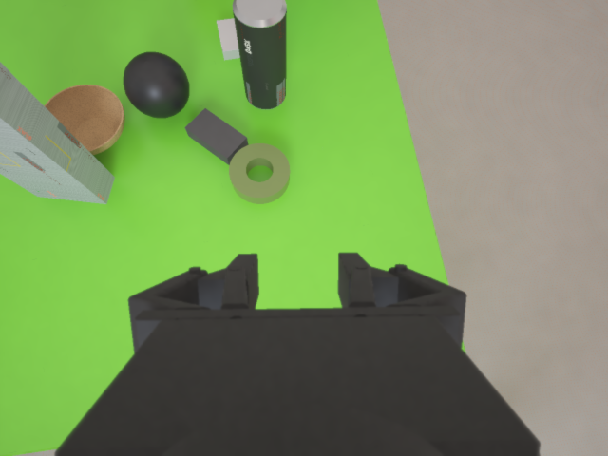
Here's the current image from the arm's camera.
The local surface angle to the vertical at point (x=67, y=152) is 0°.
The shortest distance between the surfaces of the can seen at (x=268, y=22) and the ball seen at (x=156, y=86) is 6.5cm.
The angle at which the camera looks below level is 71°.
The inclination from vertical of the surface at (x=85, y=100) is 36°.
